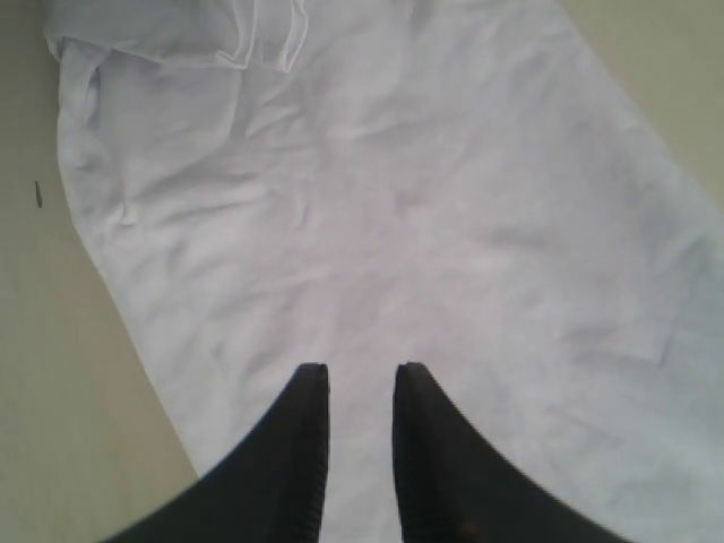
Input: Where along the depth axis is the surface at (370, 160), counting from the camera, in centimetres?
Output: around 24.9cm
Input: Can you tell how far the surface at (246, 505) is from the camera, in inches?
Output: around 2.7in
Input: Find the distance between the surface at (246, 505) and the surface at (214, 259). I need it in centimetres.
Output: around 19.2cm
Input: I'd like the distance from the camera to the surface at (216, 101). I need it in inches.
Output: around 10.4in
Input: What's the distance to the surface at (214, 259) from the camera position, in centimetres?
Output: around 25.1cm
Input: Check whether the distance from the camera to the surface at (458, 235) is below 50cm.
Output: yes
